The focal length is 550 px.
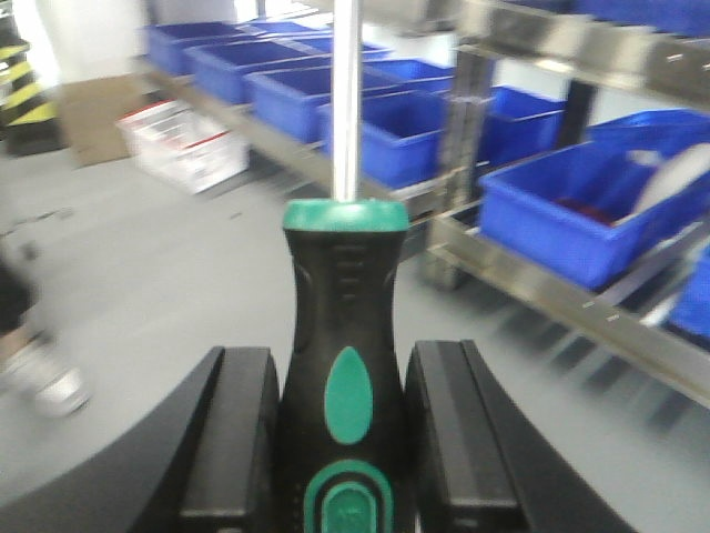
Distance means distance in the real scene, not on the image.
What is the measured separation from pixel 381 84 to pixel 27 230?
1478 mm

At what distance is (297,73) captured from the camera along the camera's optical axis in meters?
2.137

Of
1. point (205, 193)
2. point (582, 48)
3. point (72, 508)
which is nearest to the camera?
point (72, 508)

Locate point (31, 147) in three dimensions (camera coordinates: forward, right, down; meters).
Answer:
(2.719, -1.533, -0.468)

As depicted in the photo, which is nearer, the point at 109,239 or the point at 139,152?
the point at 109,239

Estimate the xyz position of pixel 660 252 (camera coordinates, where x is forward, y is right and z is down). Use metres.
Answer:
(1.348, 0.772, 0.025)

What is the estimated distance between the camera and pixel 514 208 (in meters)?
1.309

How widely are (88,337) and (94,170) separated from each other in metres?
1.149

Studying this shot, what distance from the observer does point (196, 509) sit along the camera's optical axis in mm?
77

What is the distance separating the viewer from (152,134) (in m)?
2.363

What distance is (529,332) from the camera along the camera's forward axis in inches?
64.46

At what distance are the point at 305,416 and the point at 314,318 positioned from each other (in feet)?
0.063

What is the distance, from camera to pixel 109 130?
2.586 meters

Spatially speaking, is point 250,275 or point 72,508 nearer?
point 72,508

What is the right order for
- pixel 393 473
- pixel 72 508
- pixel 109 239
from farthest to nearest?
pixel 109 239 > pixel 393 473 > pixel 72 508

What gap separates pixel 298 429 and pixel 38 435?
152.2 cm

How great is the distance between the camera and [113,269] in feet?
6.313

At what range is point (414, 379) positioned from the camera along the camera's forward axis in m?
0.108

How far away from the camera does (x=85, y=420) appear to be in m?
1.398

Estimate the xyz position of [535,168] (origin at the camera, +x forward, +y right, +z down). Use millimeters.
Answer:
(1477, 514, -198)

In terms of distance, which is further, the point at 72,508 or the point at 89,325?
the point at 89,325

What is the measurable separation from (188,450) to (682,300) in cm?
130.7

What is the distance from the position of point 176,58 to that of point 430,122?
1.210 meters
